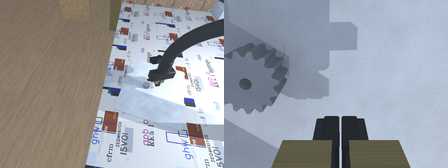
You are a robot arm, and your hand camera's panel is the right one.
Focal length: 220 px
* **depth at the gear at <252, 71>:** 0.106 metres
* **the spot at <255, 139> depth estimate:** 0.144 metres
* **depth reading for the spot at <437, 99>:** 0.135 metres
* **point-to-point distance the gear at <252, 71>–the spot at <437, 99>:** 0.106 metres
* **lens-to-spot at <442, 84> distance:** 0.131 metres
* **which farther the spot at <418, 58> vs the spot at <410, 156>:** The spot at <410, 156>
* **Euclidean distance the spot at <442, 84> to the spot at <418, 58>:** 0.022 metres
